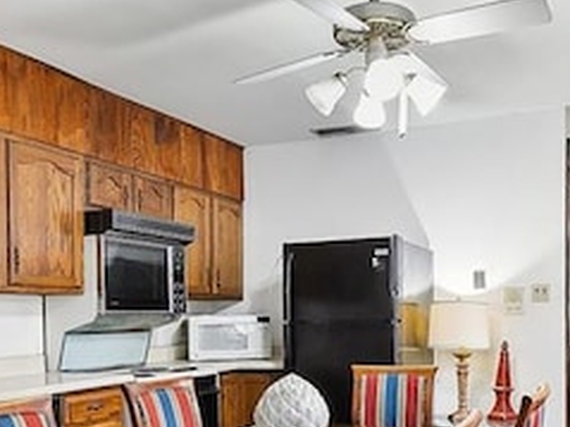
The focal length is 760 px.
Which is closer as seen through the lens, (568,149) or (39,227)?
(39,227)

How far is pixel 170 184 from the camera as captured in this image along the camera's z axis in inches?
200

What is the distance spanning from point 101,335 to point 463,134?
105 inches

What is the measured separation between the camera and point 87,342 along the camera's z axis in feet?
14.7

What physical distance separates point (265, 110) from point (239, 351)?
162cm

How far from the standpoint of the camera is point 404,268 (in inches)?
183

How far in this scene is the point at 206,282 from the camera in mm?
5328

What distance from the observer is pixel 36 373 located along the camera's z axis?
4242 millimetres

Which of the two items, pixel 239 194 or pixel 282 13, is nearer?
pixel 282 13

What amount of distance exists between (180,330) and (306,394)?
341 cm

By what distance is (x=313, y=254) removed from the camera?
4.83 metres

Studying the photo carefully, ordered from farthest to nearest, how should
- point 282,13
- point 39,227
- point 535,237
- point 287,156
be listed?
point 287,156 → point 535,237 → point 39,227 → point 282,13

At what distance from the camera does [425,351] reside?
5107 millimetres

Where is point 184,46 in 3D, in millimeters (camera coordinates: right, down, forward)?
(-470, -780, 3814)

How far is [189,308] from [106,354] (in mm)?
1151

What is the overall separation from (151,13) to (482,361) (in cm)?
296

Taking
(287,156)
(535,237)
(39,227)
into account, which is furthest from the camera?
(287,156)

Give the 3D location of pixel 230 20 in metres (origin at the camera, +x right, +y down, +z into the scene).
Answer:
(-0.23, -0.82, 3.47)

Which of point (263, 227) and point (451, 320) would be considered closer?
point (451, 320)

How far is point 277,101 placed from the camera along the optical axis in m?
4.68

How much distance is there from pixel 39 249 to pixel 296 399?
2.29m

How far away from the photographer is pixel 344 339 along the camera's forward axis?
4648 mm

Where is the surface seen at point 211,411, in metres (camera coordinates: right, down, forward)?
(-0.47, 1.28, 4.84)
